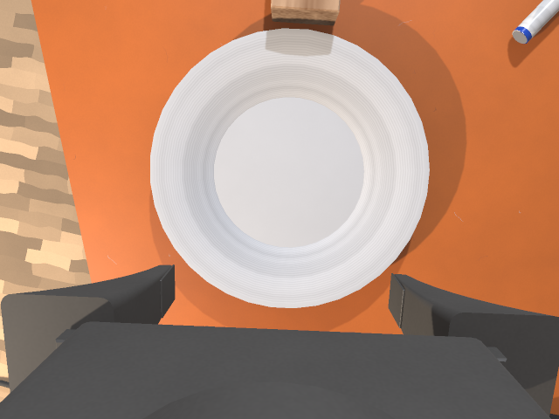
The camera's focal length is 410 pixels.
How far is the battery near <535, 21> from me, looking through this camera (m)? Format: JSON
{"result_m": 0.231}
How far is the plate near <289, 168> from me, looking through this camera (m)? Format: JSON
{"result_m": 0.253}
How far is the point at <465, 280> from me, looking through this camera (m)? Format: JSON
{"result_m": 0.267}
